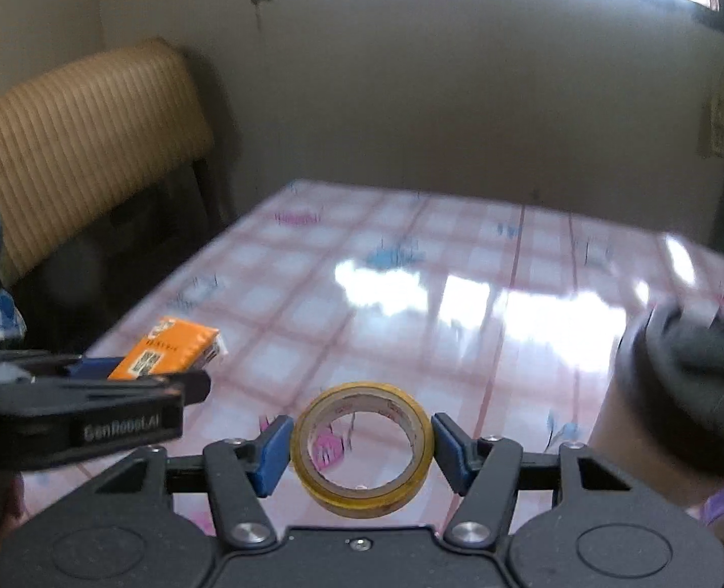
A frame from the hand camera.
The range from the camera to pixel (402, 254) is 38.9 cm.
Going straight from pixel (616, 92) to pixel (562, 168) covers 28.7 cm.
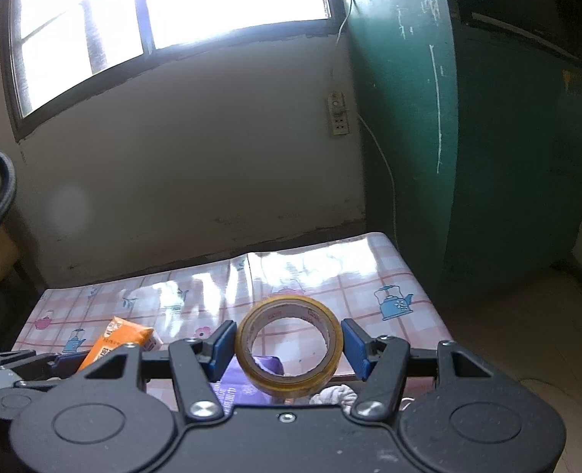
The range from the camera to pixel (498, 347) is 66.4 cm.
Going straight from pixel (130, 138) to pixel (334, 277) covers 92.5 cm.
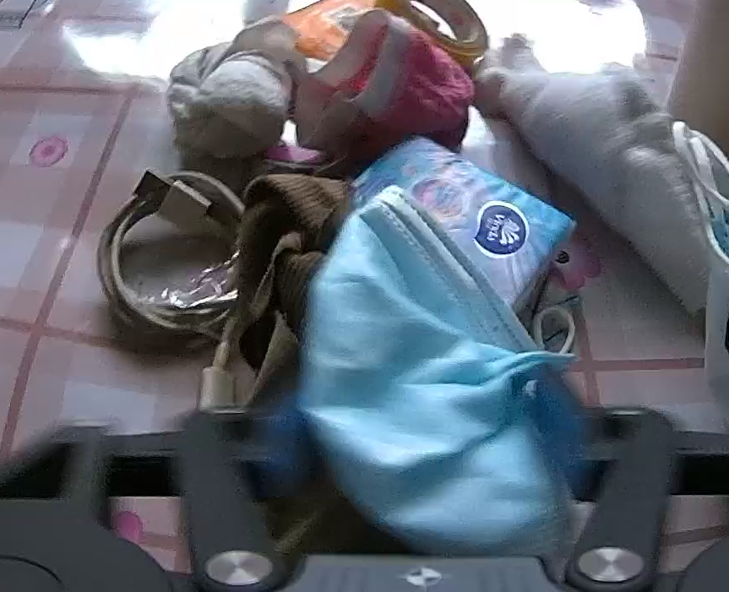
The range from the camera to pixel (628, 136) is 21.1 cm.
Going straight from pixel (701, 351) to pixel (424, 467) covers 14.7 cm.
